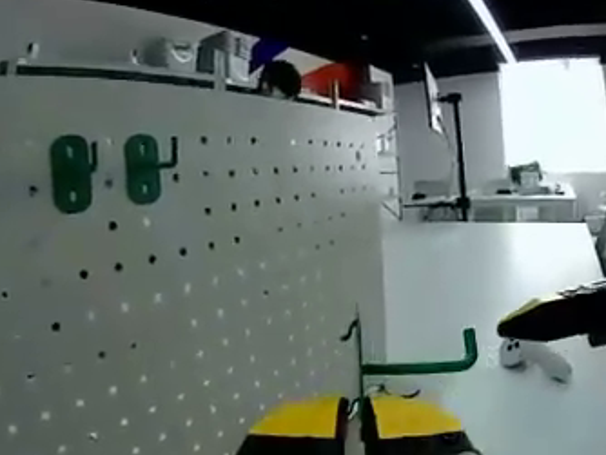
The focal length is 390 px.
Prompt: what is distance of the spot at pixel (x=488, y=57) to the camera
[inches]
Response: That's 183.5 inches.

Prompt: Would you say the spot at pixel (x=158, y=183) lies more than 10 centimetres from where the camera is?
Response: yes

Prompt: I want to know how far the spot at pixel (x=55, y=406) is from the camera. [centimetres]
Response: Somewhere near 17.9 centimetres.

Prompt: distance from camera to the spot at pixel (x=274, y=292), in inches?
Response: Around 13.3 inches.

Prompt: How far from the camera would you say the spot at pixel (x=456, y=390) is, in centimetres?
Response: 46.4 centimetres or so.

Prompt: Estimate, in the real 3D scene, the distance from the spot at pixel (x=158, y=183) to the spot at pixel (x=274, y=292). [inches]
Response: My estimate is 5.8 inches.

